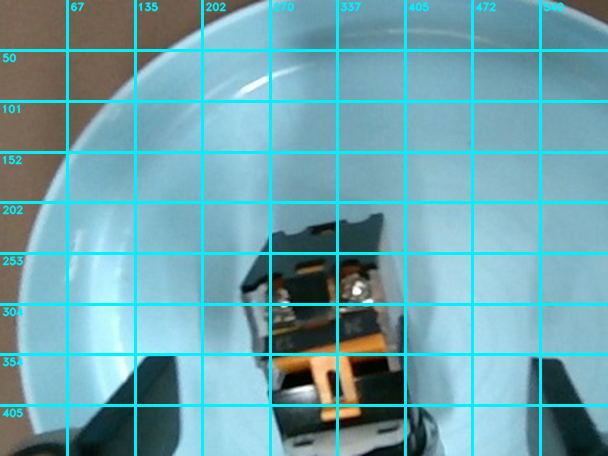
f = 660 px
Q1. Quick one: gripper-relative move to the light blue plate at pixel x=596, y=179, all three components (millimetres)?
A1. right by 59 millimetres, then up by 56 millimetres, then back by 1 millimetre

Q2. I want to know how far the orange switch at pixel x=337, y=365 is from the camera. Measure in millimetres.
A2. 136 millimetres

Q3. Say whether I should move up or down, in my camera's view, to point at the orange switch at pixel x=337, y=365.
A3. up

